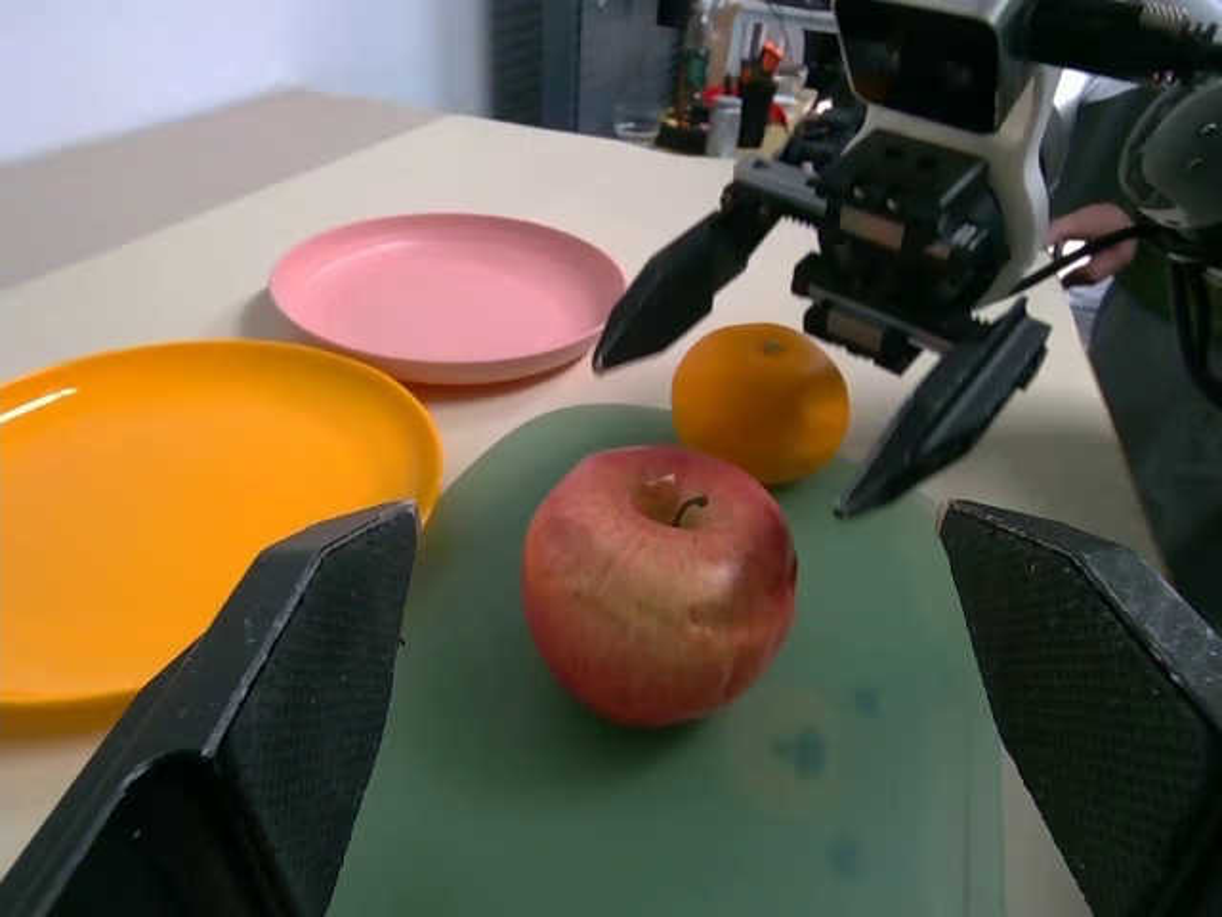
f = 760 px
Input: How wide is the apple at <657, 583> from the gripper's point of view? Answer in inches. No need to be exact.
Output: 3 in
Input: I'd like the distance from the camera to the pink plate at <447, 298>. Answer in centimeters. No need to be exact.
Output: 43 cm
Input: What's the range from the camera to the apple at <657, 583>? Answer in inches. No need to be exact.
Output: 7 in
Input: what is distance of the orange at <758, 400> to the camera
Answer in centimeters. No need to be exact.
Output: 29 cm
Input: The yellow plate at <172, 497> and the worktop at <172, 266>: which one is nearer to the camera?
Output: the yellow plate
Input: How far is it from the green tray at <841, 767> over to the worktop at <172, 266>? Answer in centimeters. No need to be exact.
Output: 45 cm
